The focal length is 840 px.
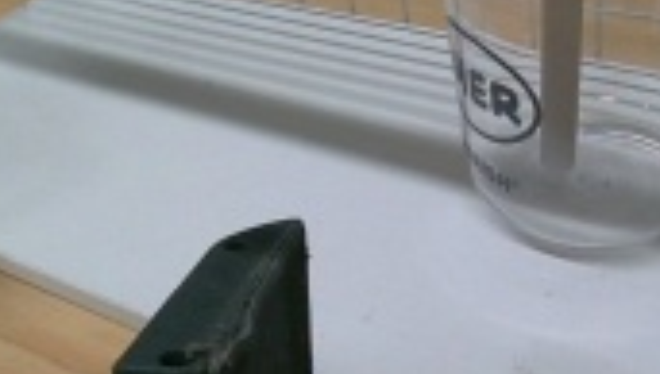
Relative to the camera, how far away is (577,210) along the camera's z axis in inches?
7.58

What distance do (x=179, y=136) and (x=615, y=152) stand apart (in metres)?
0.158

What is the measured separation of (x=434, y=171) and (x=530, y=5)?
0.294 feet

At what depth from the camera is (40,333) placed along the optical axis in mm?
257

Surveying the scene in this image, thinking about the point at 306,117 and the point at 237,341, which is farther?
the point at 306,117

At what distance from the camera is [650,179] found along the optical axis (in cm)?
18.7

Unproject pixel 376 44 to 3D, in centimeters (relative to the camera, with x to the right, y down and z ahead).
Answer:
(1.8, -5.2, 31.3)

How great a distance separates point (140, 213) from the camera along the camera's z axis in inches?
10.39

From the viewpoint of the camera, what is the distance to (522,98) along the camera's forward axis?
18.0 centimetres

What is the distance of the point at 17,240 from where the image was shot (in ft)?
0.875

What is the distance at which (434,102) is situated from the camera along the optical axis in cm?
27.7

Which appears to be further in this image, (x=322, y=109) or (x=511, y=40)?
(x=322, y=109)

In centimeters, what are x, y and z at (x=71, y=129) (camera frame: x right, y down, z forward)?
(-8.7, -1.9, 31.0)

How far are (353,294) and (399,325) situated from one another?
1.8cm

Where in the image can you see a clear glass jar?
[600,86]

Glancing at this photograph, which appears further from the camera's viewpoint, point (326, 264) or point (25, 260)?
point (25, 260)

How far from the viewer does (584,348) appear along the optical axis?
187 mm

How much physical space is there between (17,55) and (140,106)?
3.20 inches
